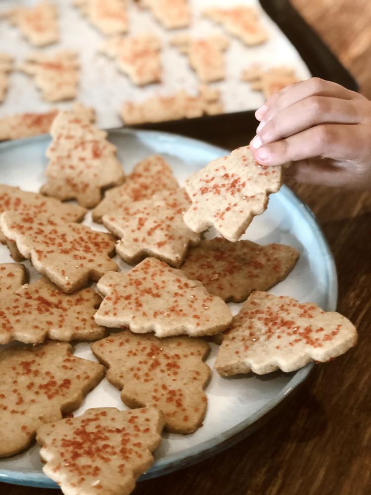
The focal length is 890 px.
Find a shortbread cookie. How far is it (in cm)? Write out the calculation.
Position in the image: (281, 335)
Endpoints: (221, 345), (353, 326)
Span in the image = sqrt((353 - 221)^2 + (345 - 326)^2) = 133 px
Actual span: about 6.8 cm
Depth = focal length * actual span / span in the image = 890 * 6.8 / 133 = 45.5 cm
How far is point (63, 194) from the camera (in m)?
0.558
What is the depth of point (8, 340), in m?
0.456
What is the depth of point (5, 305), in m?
0.474
